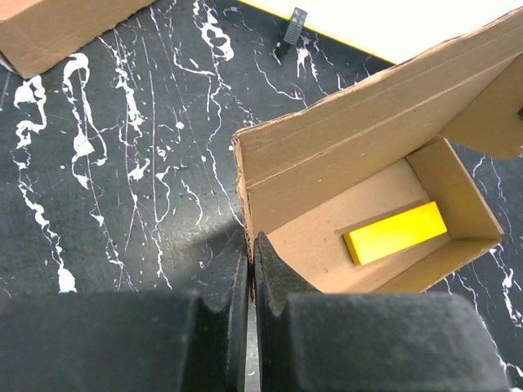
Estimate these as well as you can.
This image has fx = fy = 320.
The width of the little yellow block is 3.0 centimeters.
Looking at the box at pixel (328, 169) and the little yellow block, the camera sits closer to the box.
